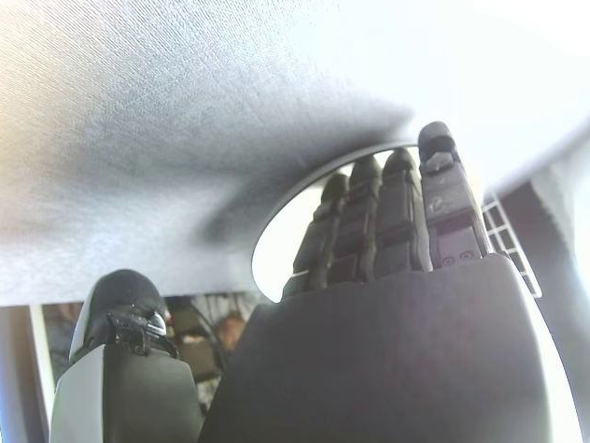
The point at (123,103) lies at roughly 3.4 in from the camera.
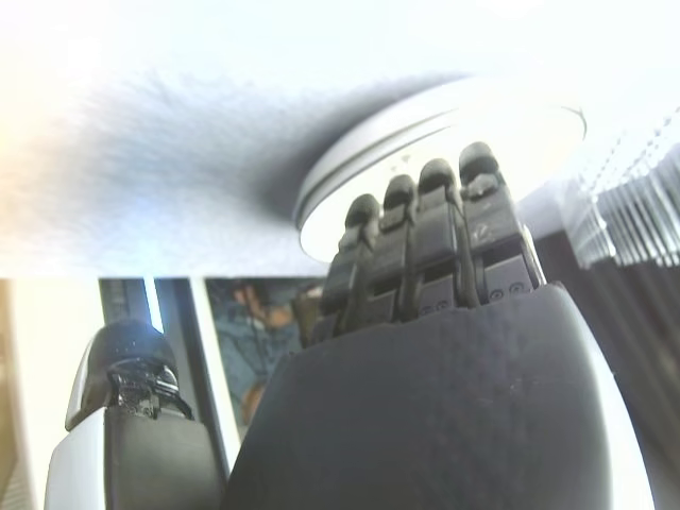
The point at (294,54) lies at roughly 4.7 in from the camera.
